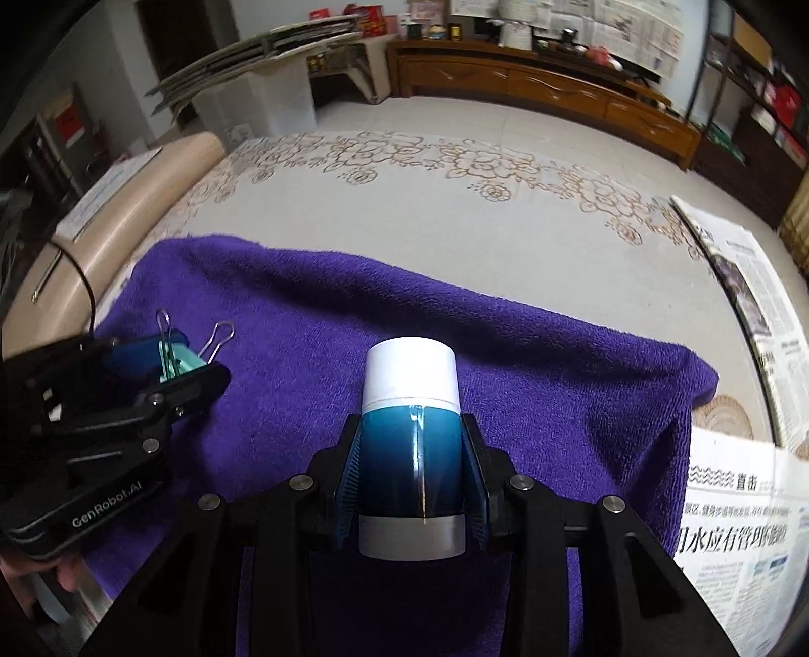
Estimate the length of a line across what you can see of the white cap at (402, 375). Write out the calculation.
Real size ≈ 3.3 cm
Edges: (365, 375), (456, 376)
Size in the image = √((456 - 365)² + (376 - 375)²) = 91 px
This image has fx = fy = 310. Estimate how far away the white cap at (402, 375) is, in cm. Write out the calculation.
Depth = focal length × real size / size in the image = 310 × 3.3 / 91 = 11.2 cm
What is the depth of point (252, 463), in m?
0.121
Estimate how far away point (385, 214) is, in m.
0.204
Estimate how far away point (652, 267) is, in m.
0.171
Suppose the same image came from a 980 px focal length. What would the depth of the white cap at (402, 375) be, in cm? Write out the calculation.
Depth = focal length × real size / size in the image = 980 × 3.3 / 91 = 35.5 cm
